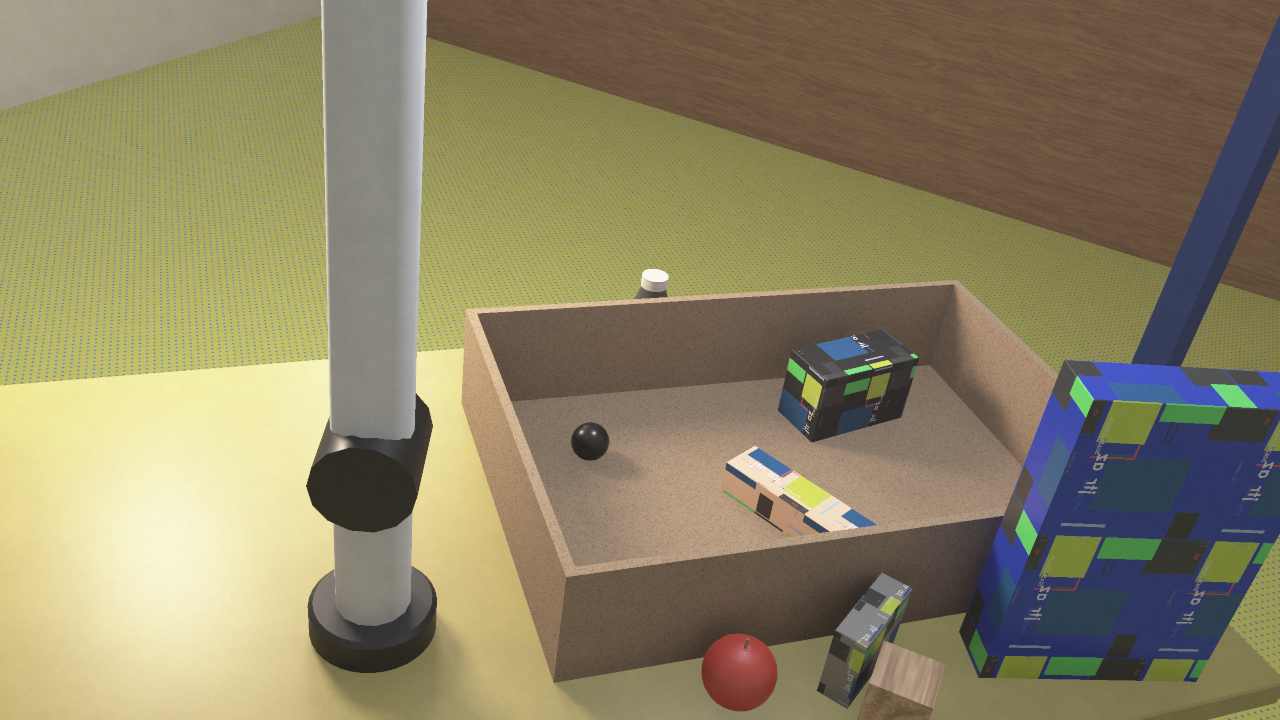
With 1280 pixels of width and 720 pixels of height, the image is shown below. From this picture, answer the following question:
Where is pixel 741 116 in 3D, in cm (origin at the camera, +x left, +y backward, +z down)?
(-39.8, -450.8, -95.6)

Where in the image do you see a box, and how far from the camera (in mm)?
[863,639], 931 mm

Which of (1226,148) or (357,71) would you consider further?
(1226,148)

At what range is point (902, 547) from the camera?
0.995 m

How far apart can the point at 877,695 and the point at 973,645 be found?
14.7cm

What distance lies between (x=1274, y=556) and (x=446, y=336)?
6.916 feet

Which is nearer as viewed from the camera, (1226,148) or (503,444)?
(503,444)

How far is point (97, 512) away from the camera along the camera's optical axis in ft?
3.444

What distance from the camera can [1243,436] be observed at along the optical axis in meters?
0.881

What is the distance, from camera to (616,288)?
338.9cm

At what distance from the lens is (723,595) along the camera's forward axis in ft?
3.134

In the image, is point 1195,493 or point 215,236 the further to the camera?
point 215,236

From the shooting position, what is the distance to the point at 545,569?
3.106ft

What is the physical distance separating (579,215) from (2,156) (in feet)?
5.971

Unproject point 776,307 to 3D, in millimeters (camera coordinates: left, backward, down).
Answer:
(-156, -1312, -60)

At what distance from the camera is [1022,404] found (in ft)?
4.186

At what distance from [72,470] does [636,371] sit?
58.2cm

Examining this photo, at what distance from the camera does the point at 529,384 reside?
1.262 meters
